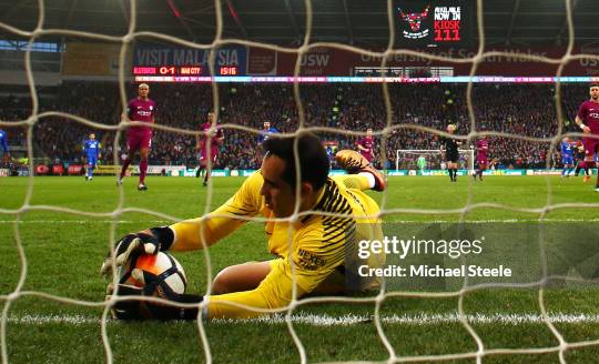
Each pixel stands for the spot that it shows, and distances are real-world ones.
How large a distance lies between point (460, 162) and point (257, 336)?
2527cm

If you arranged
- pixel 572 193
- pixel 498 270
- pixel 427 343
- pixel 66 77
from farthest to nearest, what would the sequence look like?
pixel 66 77 → pixel 572 193 → pixel 498 270 → pixel 427 343

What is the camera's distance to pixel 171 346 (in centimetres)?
231

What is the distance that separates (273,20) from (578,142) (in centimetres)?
1662

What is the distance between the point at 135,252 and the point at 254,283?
741mm

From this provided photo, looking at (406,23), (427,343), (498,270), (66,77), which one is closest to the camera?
(427,343)

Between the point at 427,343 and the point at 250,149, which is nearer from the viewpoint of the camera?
the point at 427,343

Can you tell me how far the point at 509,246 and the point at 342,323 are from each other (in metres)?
2.44

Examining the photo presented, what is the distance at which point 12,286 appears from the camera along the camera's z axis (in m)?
3.30

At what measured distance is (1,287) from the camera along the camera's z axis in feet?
10.7

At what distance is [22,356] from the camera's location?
217 centimetres

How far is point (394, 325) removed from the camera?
8.65 feet

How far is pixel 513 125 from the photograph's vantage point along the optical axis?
30.9 metres

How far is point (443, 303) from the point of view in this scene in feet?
9.95

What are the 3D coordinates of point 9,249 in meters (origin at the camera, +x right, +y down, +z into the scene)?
(-2.39, 0.55, 4.58)

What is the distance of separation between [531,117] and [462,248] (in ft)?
97.7

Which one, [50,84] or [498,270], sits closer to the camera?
[498,270]

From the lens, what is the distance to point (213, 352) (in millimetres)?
2260

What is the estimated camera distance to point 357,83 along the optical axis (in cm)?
3294

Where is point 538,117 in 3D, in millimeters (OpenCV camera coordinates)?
(12987, -3525, 31094)

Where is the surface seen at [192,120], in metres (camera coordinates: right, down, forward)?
(-5.99, -3.44, 31.44)

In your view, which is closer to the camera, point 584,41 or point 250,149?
point 250,149

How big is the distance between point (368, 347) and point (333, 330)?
0.91 ft
